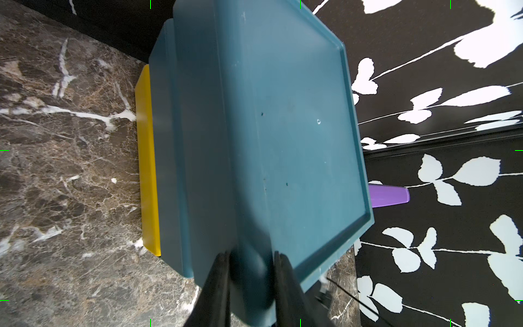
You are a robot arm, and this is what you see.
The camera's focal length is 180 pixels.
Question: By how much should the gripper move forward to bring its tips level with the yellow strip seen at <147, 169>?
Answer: around 131 mm

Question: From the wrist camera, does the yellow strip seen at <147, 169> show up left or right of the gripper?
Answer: left

